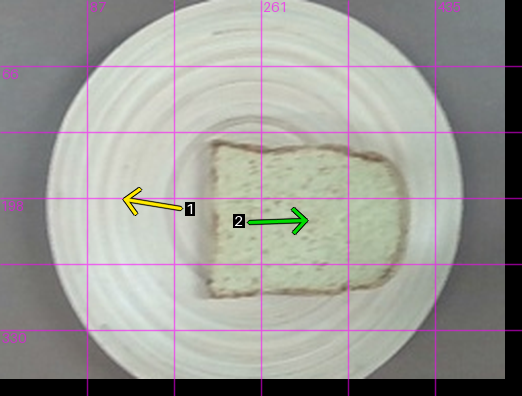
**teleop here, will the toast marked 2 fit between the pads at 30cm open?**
Yes.

